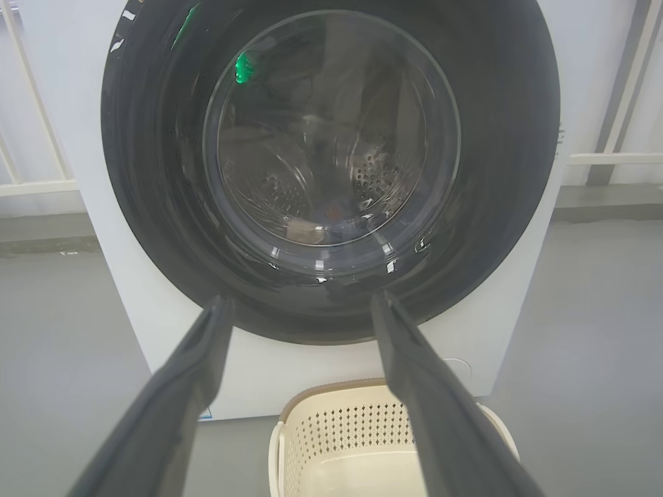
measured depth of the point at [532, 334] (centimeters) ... 81
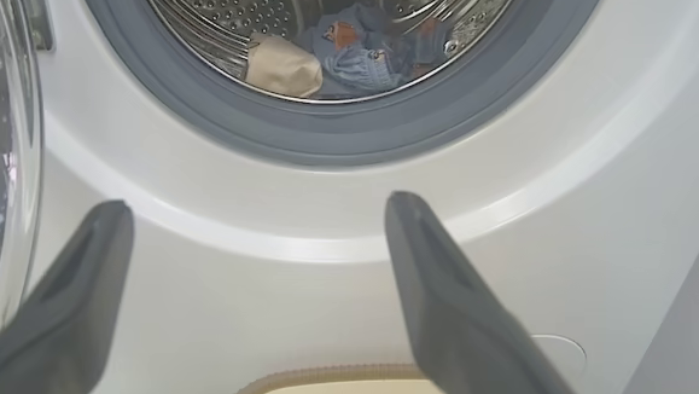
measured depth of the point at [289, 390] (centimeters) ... 48
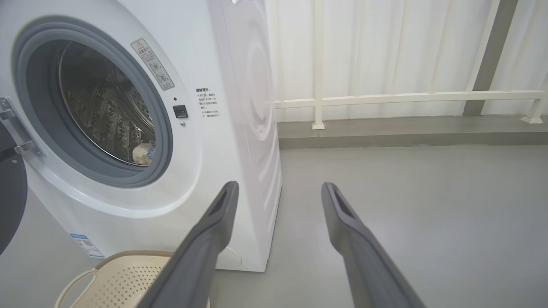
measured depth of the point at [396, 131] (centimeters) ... 112
